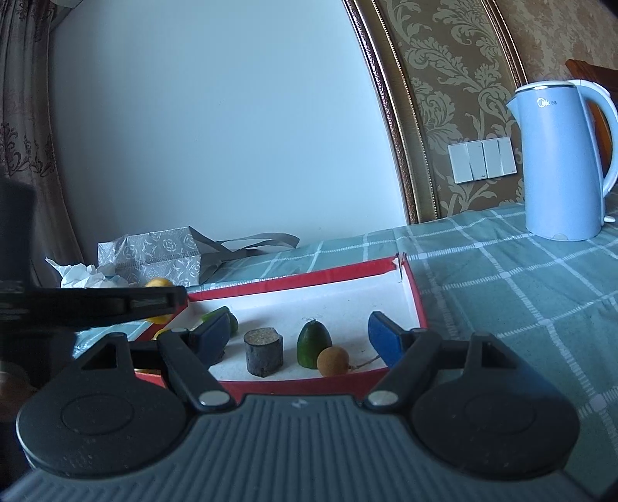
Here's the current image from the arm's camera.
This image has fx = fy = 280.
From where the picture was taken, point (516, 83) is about 45.6 cm away.
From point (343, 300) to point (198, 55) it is 80.2 cm.
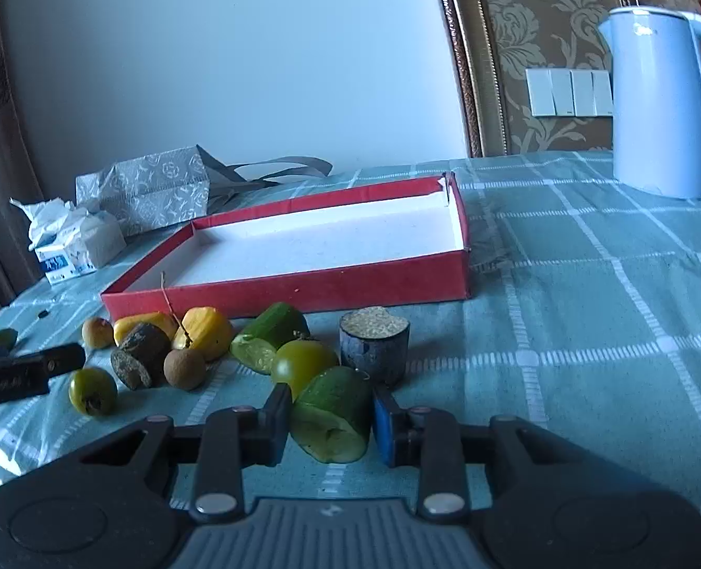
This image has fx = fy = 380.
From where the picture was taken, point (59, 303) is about 41.6 cm away.
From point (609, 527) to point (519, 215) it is 35.6 cm.
